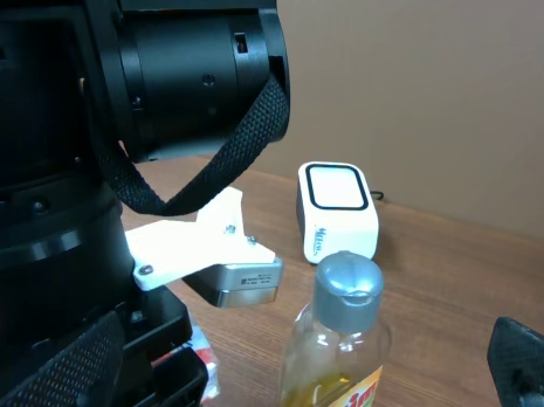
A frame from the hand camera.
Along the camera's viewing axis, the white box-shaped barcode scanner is 44.5 centimeters out.
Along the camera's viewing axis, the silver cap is 16.7 centimeters out.
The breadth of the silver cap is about 2.9 centimeters.
